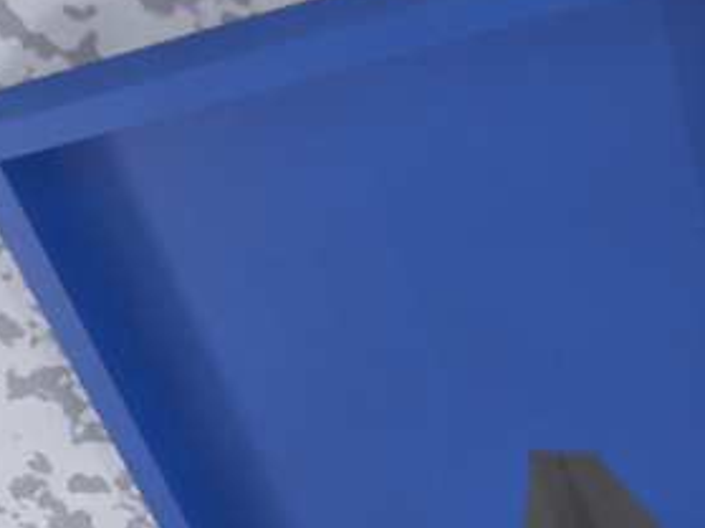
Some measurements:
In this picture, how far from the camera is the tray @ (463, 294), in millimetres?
around 215mm
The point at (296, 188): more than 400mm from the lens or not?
no
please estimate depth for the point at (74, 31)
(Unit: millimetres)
around 197mm
